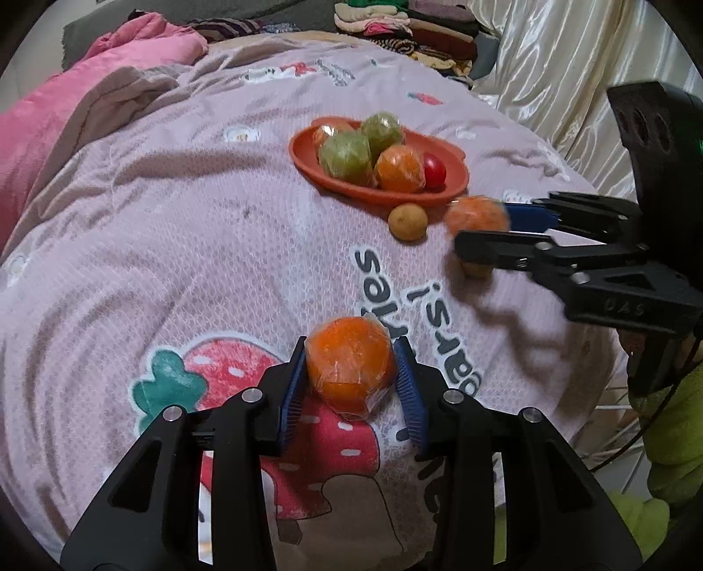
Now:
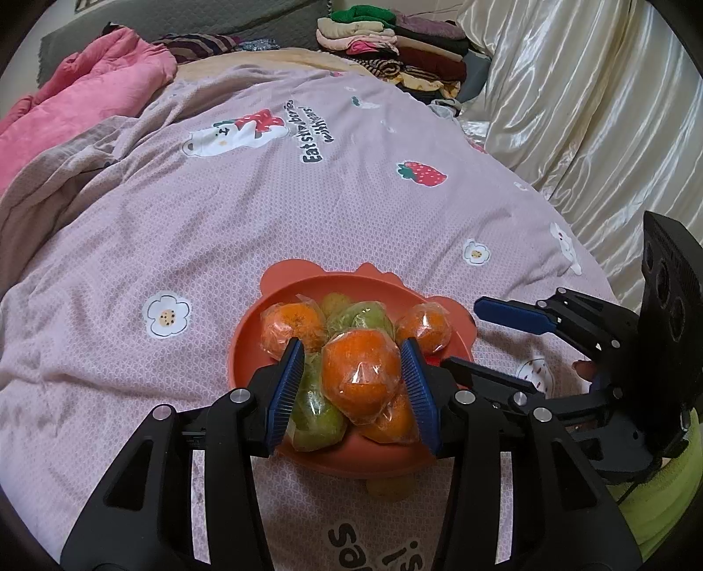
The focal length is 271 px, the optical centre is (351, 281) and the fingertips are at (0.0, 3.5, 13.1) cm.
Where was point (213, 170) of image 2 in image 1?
[268, 86]
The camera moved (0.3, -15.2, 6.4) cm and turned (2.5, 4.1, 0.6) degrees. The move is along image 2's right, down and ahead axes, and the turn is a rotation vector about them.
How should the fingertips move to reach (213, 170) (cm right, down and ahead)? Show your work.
In image 1: (268, 86)
Lens distortion: too large to triangulate
Depth ~ 24.5 cm
Right of the camera ~ -14.7 cm
Down from the camera ~ -11.8 cm
From the fingertips = (right, down, depth) - fingertips = (-14.7, -11.8, 24.5) - (0.0, 3.5, 13.1) = (-14.7, -15.3, 11.4) cm
Would closing now pinch that exact spot? no
